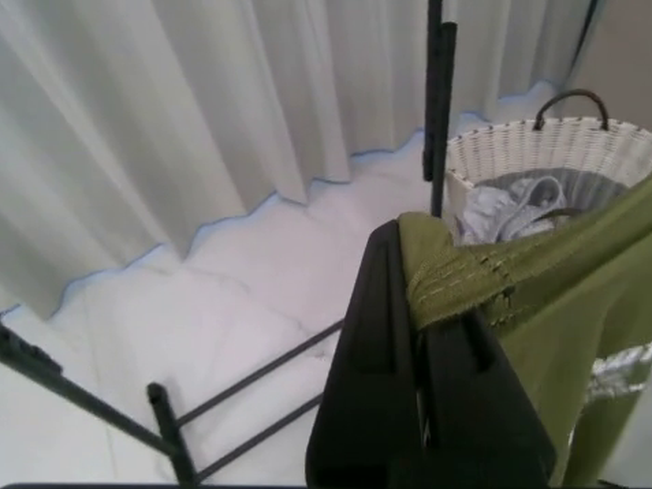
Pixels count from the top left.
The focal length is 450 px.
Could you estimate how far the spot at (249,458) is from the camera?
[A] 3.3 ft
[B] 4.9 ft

A

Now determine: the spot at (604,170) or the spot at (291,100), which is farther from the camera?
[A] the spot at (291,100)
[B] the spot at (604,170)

A

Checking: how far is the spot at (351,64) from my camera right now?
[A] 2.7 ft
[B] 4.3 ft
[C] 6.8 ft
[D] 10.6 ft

B

